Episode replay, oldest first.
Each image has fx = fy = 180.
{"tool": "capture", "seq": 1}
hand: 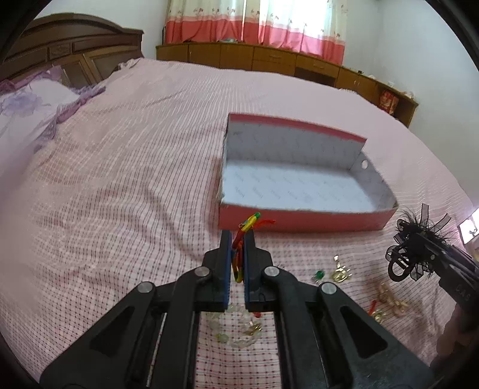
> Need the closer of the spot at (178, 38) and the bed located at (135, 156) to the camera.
the bed located at (135, 156)
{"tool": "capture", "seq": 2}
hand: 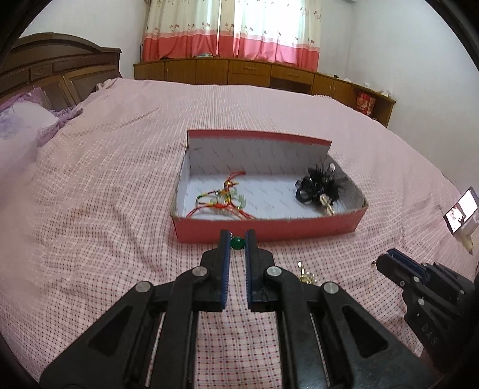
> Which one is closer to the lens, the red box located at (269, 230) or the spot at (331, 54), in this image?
the red box located at (269, 230)
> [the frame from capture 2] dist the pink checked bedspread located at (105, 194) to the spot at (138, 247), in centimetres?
12.0 centimetres
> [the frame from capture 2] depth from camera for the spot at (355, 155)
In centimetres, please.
45.2 centimetres
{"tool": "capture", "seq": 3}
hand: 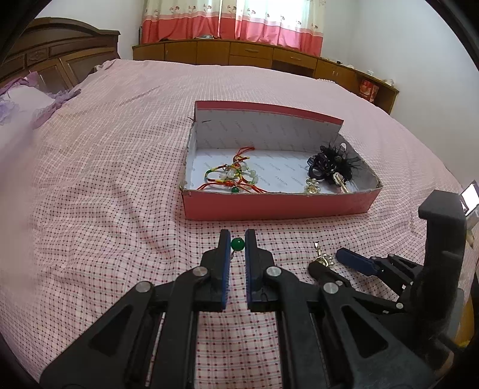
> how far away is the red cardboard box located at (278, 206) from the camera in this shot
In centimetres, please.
19.1 centimetres
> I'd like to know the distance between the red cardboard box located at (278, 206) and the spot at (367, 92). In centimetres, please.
242.9 centimetres
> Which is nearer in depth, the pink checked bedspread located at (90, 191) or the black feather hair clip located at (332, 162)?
the pink checked bedspread
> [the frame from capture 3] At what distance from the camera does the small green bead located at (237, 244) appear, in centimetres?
12.0 centimetres
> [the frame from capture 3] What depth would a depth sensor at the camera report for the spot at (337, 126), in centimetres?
29.8 centimetres
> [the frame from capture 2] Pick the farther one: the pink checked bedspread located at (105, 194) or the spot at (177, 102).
the spot at (177, 102)
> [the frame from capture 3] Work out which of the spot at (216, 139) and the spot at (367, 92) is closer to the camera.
the spot at (216, 139)
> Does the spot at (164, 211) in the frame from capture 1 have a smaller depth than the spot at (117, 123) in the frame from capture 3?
yes
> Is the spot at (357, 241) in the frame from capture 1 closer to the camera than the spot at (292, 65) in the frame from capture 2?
yes
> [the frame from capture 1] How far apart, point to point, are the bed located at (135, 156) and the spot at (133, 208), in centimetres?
12.9 centimetres
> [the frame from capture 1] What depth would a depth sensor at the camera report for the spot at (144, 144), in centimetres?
32.8 centimetres
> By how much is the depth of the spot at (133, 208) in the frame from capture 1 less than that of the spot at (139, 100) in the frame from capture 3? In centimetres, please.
25.9 centimetres
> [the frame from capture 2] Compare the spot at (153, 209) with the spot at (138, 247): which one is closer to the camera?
the spot at (138, 247)
